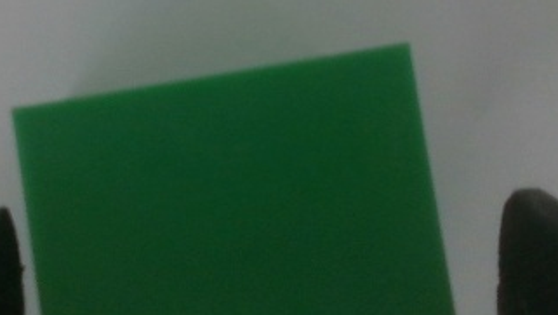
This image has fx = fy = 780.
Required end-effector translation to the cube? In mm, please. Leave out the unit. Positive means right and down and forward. -6, -13, -10
